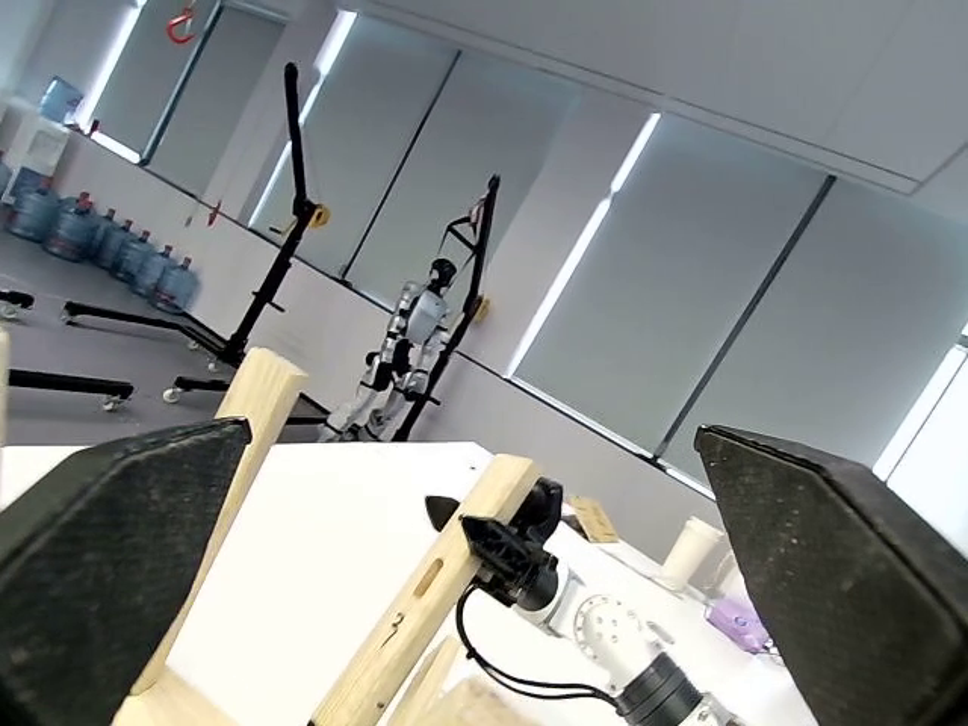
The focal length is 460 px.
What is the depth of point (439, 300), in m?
2.168
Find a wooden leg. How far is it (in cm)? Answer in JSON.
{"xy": [360, 696], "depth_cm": 28.6}
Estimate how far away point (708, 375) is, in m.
2.420
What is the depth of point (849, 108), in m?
1.790
